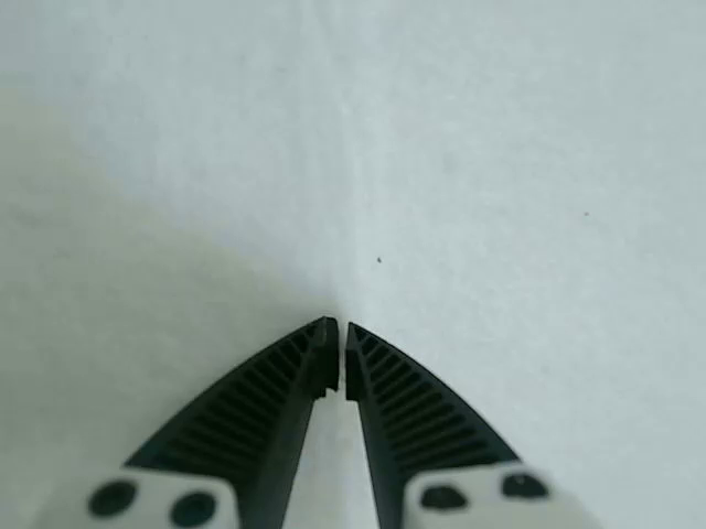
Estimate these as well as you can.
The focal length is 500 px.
Seen from the camera, pixel column 34, row 473 lies at a depth of 120 mm.
The depth at pixel column 661, row 46 is 129 mm.
Of pixel column 40, row 473 and pixel column 416, row 425, the lower depth value goes to pixel column 416, row 425.
